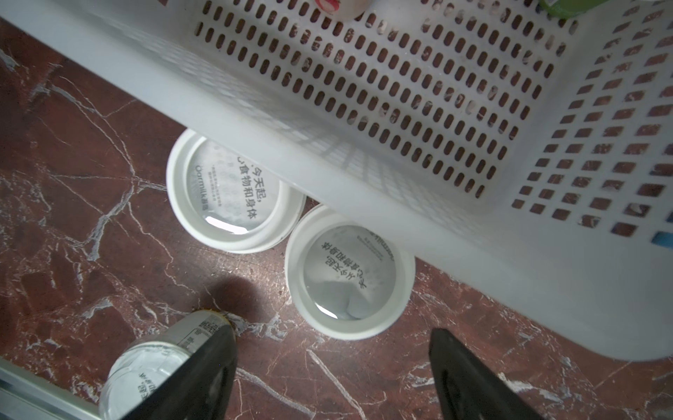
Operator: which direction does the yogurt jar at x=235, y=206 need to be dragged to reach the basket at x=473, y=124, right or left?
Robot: right
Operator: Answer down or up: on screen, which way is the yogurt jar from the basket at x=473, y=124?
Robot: down
